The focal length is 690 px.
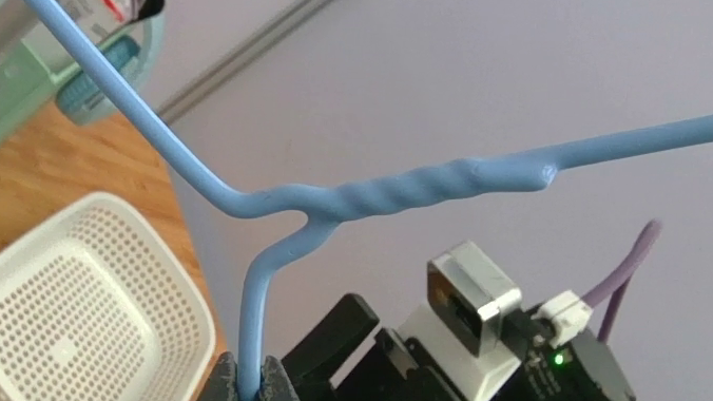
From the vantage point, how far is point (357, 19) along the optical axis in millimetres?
1118

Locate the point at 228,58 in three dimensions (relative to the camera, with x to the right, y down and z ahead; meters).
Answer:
(-0.220, -0.238, 1.165)

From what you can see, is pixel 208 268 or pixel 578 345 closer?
pixel 578 345

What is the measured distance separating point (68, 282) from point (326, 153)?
0.462 metres

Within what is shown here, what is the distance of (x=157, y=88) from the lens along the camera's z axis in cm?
116.7

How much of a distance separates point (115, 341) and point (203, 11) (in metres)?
0.566

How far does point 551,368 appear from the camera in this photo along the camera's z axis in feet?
1.180

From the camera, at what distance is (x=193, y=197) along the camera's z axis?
1142 millimetres

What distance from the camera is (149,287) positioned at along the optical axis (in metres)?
0.845

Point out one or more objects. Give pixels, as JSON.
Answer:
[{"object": "hanger", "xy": [393, 191]}]

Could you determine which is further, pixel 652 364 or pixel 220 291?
pixel 220 291

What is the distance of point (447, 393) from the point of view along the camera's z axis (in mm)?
323

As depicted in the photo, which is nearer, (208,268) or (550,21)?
(550,21)

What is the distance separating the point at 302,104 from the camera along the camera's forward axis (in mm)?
1122

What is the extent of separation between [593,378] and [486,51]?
73.2cm

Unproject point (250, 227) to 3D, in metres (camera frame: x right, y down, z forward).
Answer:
(-0.172, 0.043, 1.087)

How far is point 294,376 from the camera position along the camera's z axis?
13.40 inches

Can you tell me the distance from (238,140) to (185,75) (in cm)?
15.0
